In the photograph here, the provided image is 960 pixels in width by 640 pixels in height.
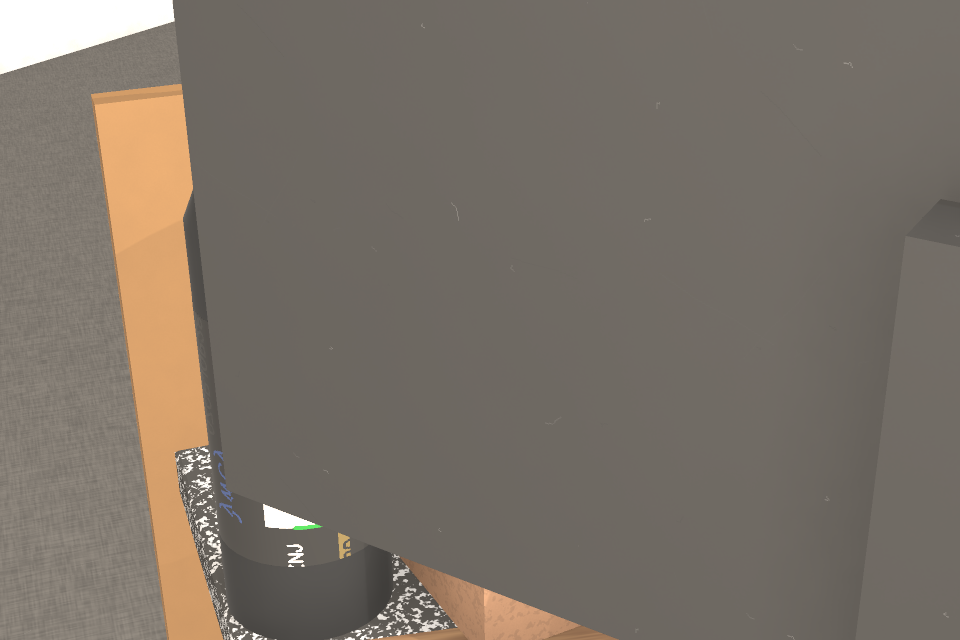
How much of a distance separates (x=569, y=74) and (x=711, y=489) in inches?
4.82

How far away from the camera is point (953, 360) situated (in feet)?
1.074

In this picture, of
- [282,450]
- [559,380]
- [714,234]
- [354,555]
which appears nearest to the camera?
[714,234]

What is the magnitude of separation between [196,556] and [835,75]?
2.238 ft

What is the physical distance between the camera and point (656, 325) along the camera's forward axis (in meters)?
0.401

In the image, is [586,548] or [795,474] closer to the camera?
[795,474]

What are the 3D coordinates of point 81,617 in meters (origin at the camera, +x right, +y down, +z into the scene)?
(-0.501, 0.374, 1.845)

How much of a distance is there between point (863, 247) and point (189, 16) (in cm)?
21.9

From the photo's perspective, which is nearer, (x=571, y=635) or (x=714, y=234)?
(x=714, y=234)

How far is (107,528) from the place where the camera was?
2.019 meters

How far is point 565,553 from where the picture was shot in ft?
1.485

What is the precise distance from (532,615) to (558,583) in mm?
172

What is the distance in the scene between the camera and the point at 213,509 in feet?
2.399

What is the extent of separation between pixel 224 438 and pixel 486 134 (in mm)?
175

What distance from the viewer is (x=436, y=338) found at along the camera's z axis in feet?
1.468

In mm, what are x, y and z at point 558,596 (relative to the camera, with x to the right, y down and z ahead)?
(25, 87, 462)

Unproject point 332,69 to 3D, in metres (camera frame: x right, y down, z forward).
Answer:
(-0.043, -0.073, 0.428)

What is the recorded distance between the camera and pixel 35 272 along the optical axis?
9.122ft

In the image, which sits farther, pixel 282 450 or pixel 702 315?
pixel 282 450

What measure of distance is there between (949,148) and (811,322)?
5.9cm

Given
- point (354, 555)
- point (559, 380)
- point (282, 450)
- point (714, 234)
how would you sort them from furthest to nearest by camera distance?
point (354, 555), point (282, 450), point (559, 380), point (714, 234)

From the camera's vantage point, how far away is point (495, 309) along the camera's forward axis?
0.430 meters

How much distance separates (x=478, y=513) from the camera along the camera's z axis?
18.38 inches
